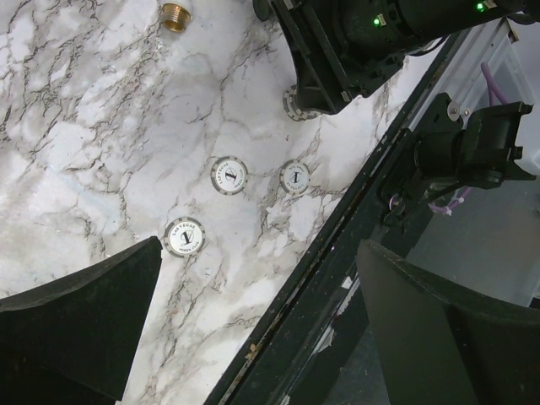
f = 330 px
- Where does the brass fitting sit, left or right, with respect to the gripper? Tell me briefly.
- Left.
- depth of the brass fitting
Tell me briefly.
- It's 0.284 meters away.
